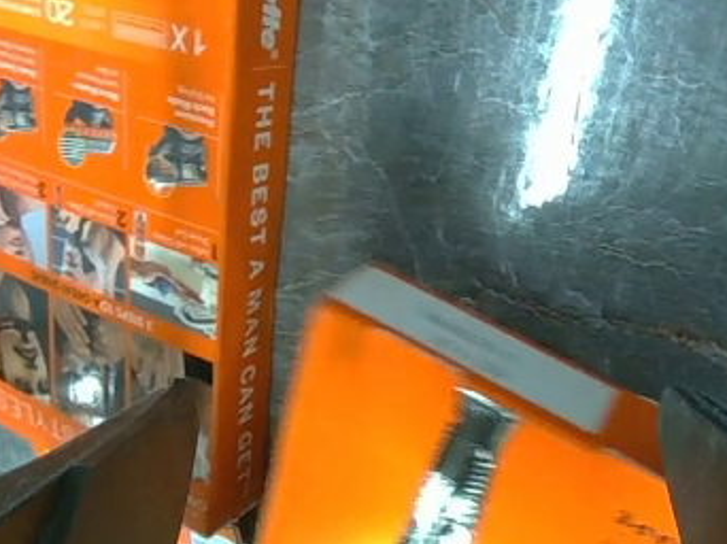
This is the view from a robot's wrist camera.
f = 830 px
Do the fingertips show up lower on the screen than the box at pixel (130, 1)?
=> yes
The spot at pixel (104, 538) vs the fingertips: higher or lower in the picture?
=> lower
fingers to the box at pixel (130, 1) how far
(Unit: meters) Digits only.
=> 0.126
